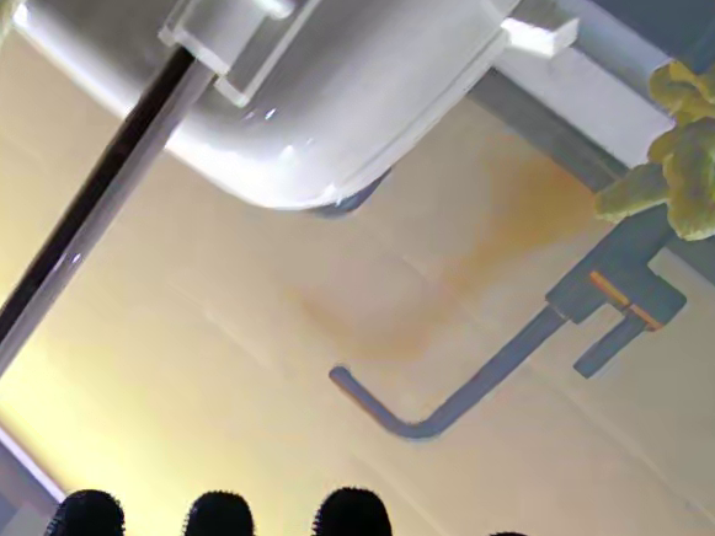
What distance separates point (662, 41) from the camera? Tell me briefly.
Point (662, 41) appears at a camera distance of 14.1 in.
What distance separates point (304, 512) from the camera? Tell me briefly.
Point (304, 512) appears at a camera distance of 15.2 in.
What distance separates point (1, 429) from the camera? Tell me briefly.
Point (1, 429) appears at a camera distance of 16.4 in.
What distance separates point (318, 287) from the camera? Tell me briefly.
Point (318, 287) appears at a camera distance of 15.1 in.
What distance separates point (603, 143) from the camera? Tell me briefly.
Point (603, 143) appears at a camera distance of 14.2 in.
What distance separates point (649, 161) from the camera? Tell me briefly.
Point (649, 161) appears at a camera distance of 14.1 in.
